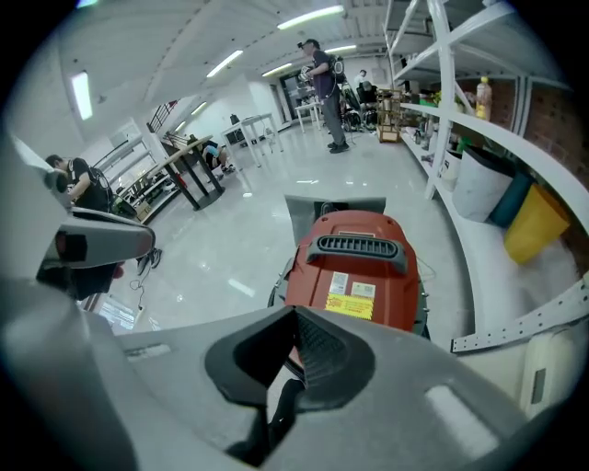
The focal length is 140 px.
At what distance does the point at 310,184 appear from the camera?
1245 mm

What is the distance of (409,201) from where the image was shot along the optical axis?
0.787 meters

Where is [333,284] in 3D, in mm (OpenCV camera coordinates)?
(51, 65, 181)

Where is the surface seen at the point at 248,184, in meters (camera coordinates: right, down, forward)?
(-0.619, -0.683, 1.685)

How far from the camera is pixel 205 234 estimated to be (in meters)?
1.172

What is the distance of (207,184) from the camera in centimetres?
236.9

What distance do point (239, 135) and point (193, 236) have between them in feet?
17.453

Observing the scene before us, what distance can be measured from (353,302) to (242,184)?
1933 millimetres

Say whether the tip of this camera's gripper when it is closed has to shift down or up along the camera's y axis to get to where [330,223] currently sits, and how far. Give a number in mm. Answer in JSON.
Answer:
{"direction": "up", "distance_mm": 78}

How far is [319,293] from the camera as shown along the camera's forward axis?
179 millimetres

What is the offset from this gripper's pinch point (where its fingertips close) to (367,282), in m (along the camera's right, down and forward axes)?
(0.102, 0.008, 0.062)

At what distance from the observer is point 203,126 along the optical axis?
3770mm

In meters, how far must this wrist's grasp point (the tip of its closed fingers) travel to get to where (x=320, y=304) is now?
0.083

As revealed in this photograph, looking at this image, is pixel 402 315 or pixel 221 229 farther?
pixel 221 229

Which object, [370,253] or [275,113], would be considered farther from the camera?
[275,113]

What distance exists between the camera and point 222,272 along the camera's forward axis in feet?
2.662

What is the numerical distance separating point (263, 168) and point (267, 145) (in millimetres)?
1973

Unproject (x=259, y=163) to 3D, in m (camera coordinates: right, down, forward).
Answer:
(-0.592, -1.221, 2.103)

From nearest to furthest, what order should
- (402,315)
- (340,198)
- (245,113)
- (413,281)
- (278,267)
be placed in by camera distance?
(402,315), (413,281), (278,267), (340,198), (245,113)

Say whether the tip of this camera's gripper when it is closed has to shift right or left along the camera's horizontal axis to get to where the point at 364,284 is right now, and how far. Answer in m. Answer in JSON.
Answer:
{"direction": "right", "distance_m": 0.098}

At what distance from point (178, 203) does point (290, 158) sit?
7.966ft

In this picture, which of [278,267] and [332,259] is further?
[278,267]

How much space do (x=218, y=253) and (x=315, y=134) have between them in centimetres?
338.8

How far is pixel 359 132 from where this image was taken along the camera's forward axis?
2.270m

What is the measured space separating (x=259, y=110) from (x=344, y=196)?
5500 mm

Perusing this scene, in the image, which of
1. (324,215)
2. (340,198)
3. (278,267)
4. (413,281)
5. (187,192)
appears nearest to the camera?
(413,281)

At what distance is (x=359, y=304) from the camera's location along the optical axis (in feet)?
0.508
